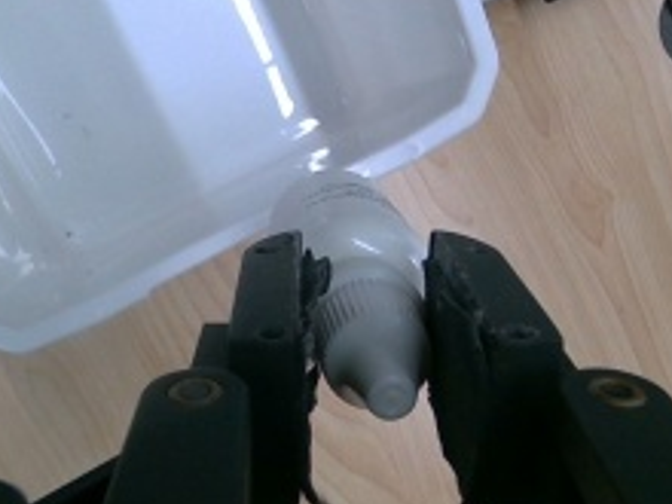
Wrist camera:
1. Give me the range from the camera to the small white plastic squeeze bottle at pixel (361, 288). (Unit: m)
Approximately 0.100 m.
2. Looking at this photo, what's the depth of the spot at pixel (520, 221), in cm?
The spot at pixel (520, 221) sits about 35.1 cm away.
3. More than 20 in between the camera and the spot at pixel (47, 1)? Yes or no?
no
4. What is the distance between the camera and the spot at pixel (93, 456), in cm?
Close to 31.6 cm.
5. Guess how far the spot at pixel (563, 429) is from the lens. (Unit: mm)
It's about 72 mm away.
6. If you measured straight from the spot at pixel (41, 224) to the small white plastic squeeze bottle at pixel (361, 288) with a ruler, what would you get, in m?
Best guess: 0.239 m.
